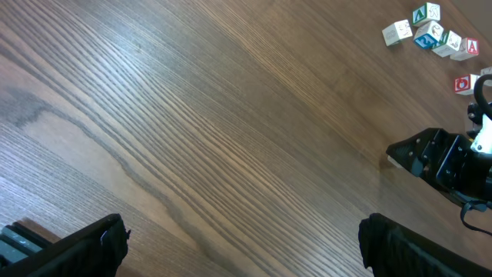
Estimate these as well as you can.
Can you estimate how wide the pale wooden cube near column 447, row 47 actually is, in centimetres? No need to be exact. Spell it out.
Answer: four centimetres
